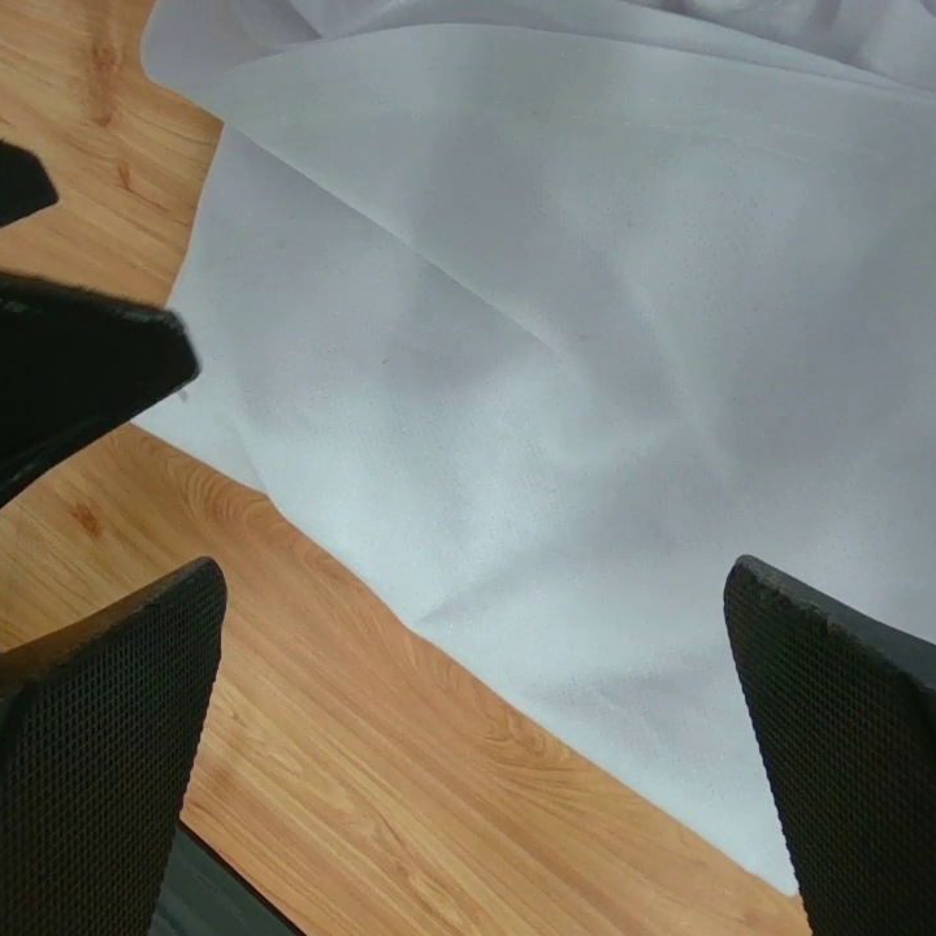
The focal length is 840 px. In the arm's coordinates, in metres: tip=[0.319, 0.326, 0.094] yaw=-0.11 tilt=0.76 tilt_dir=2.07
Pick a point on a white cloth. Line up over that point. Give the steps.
White cloth: pixel (809, 284)
Going straight down, the gripper lands at: (612, 468)
Gap right in the image ≈ 0.039 m
Gap up in the image ≈ 0.045 m
Image right, in the arm's axes = (cos(yaw), sin(yaw)) = (cos(-0.11), sin(-0.11)) = (0.994, -0.110)
Image up, in the arm's axes = (-sin(yaw), cos(yaw)) = (0.110, 0.994)
Move = gap right × image right + gap up × image up = 0.039 × (0.994, -0.110) + 0.045 × (0.110, 0.994) = (0.044, 0.040) m
Goal = tip + move = (0.319, 0.326) + (0.044, 0.040) = (0.363, 0.366) m
Distance to move = √(0.044² + 0.040²) = 0.059 m
Lined up before the move (within 0.02 m)? 0.059 ≥ 0.02, so no
